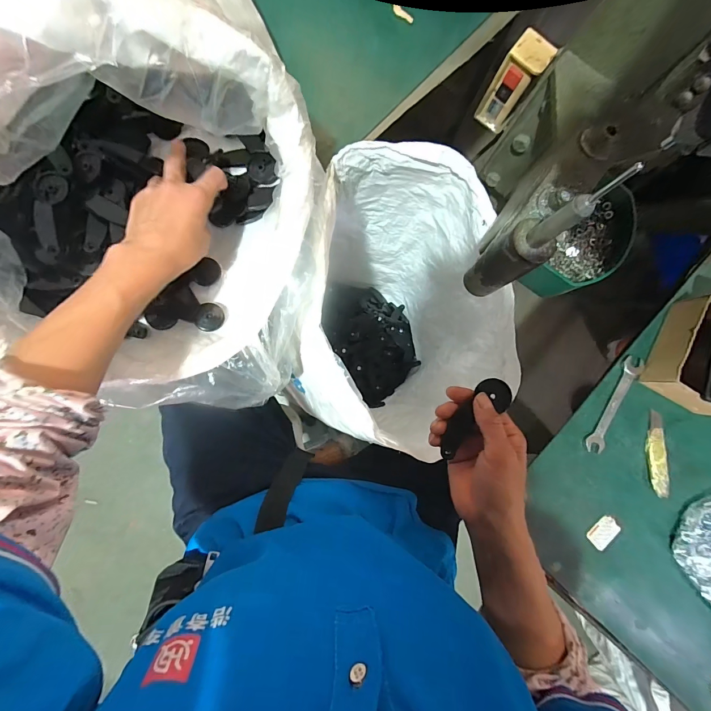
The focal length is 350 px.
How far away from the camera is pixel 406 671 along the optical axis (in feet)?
0.63

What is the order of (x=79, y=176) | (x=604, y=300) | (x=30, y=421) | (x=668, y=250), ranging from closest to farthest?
(x=30, y=421) → (x=79, y=176) → (x=668, y=250) → (x=604, y=300)

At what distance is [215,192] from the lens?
0.35 meters

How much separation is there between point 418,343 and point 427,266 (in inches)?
9.06

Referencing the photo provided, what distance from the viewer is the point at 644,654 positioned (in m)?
0.43

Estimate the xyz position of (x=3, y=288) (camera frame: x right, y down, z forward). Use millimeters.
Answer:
(-350, -67, 343)

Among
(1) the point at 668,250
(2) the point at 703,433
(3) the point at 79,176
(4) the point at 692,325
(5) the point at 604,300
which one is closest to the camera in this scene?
(3) the point at 79,176

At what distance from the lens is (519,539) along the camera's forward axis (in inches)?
11.86

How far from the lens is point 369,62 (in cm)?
44.4

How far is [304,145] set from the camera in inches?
13.19

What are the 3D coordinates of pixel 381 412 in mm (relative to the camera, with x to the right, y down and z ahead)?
(53, 118, 712)

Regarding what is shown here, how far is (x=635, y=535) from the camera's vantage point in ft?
1.50

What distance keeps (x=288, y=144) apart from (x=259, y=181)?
98mm

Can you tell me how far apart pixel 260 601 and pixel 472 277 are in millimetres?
331

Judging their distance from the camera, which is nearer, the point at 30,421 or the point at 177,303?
the point at 30,421

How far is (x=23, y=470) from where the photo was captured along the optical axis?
23.0 centimetres

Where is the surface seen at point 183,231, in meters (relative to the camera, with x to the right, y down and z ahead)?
(-0.163, -0.118, 0.328)

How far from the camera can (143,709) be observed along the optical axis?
0.555ft

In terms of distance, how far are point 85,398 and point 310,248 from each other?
252 mm

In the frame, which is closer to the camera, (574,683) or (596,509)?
(574,683)

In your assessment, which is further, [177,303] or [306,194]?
[177,303]

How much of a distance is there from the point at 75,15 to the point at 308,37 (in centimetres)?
30.7
